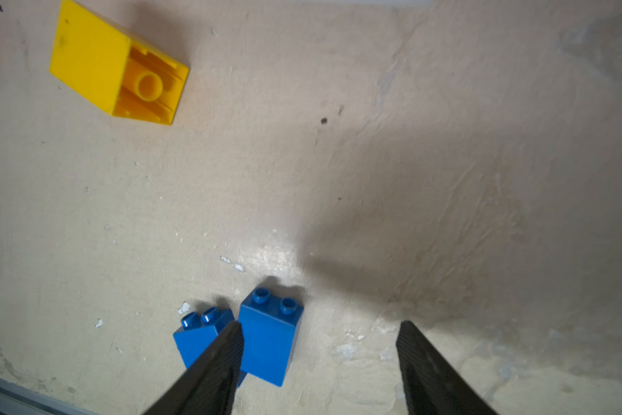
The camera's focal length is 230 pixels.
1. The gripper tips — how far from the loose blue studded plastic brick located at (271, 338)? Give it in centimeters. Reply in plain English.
Straight-line range from the fingertips to the loose blue studded plastic brick located at (271, 338): 4.2 cm.
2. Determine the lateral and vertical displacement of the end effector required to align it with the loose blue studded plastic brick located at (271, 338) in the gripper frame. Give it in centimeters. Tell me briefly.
It's 2.7 cm to the left and 2.6 cm down.
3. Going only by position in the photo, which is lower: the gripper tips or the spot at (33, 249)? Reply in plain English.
In the photo, the gripper tips appear lower than the spot at (33, 249).
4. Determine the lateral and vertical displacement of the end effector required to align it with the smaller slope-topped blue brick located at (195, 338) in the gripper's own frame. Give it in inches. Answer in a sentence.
The gripper should go 2.9 in to the left and 1.5 in down.
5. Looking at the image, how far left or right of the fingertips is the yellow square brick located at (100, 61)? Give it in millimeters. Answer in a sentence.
Seen from the wrist camera, the yellow square brick located at (100, 61) is offset from the fingertips by 96 mm to the left.
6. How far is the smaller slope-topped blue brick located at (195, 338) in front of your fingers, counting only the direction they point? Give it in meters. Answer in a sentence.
The forward distance from the fingertips along the tool axis to the smaller slope-topped blue brick located at (195, 338) is 0.026 m.
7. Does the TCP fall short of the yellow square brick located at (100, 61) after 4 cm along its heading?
yes
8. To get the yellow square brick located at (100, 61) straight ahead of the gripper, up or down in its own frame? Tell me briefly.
Move up.
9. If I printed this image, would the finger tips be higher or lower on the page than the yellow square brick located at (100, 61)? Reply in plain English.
In the image, the finger tips appear lower than the yellow square brick located at (100, 61).
